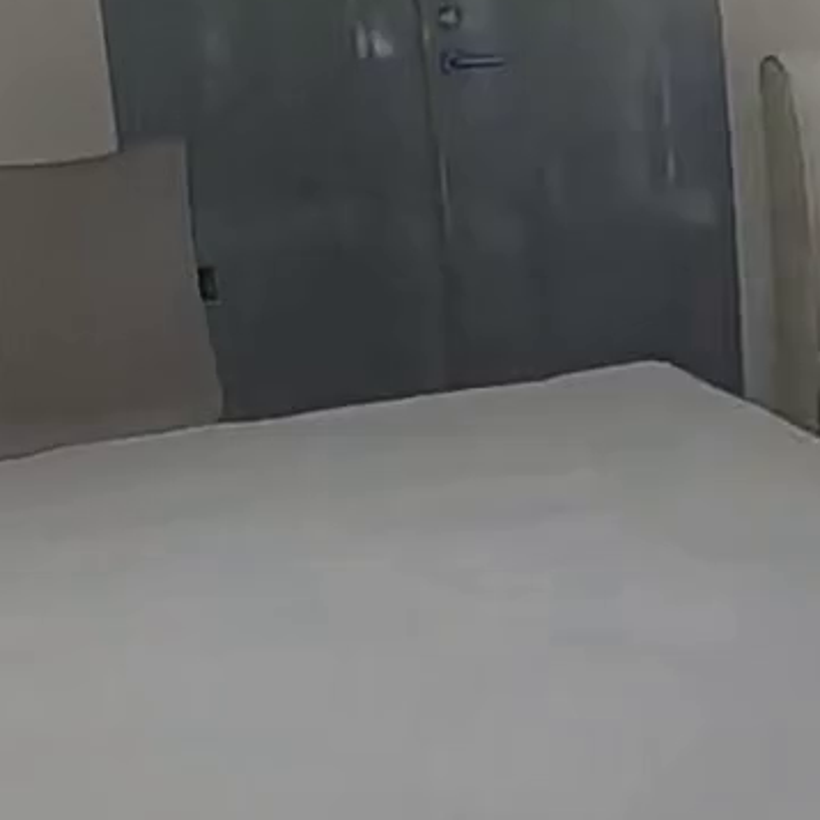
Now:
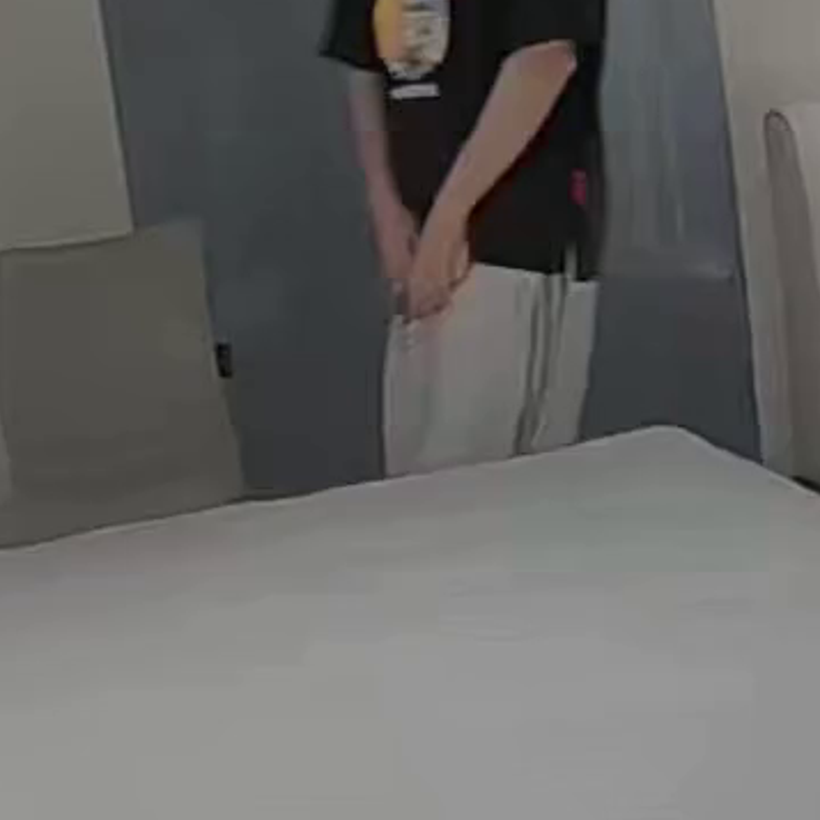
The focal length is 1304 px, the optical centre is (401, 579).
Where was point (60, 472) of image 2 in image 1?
[39, 391]
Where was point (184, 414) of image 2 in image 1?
[165, 336]
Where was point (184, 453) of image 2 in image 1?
[165, 375]
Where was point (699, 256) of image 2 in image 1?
[688, 199]
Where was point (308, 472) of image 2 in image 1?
[290, 396]
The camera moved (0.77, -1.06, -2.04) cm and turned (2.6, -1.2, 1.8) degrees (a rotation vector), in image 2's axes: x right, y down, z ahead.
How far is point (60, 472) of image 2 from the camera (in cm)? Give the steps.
Match in image 1: (39, 391)
Lens distortion: too large to triangulate
Estimated depth ~ 209.5 cm
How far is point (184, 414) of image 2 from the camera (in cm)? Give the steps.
Match in image 1: (165, 336)
Lens distortion: small
With the camera's turn undone = (165, 336) rotated by (-2.6, 1.2, -1.8) degrees = (188, 405)
Disparity in y = 405 - 414 = -9 px, too small to triangulate
Estimated depth ~ 209.3 cm
